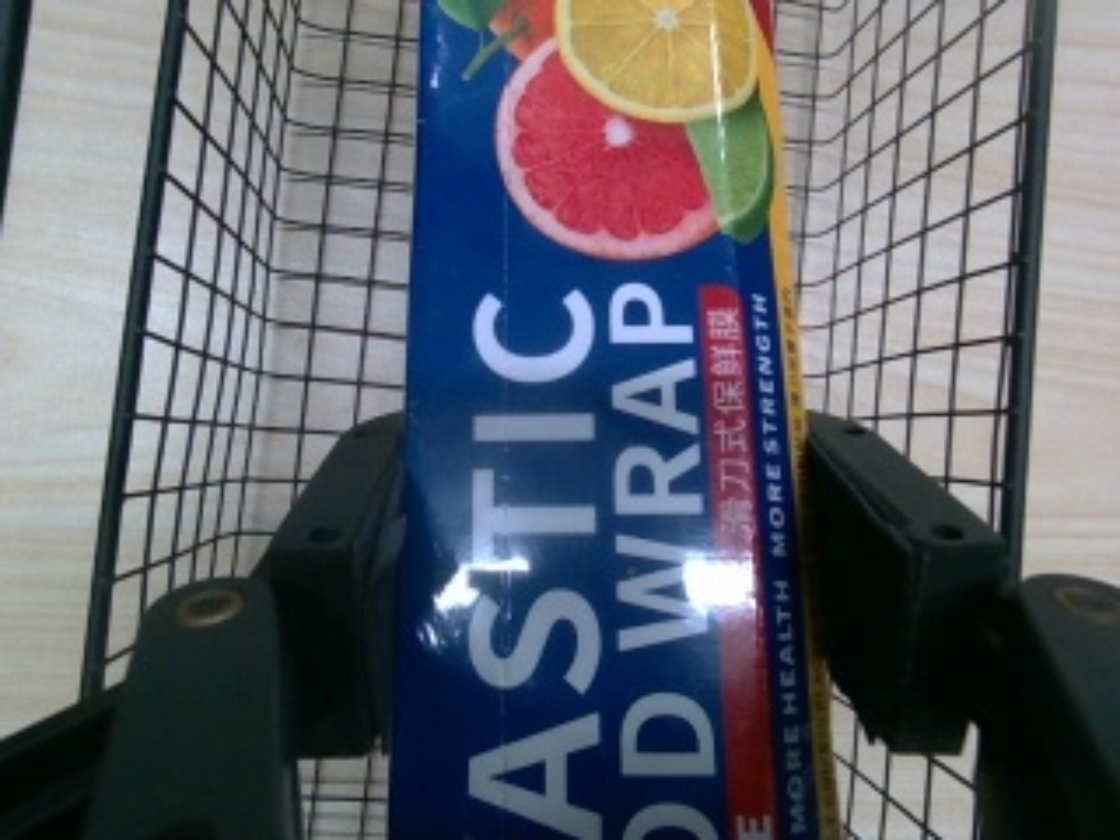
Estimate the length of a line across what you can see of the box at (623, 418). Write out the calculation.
True span ≈ 4.0 cm
Edge pixels: (407, 418), (799, 418)
Span in the image = 799 − 407 = 392 px
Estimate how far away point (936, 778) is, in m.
0.211
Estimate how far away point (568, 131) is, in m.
0.083
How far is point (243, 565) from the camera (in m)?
0.189
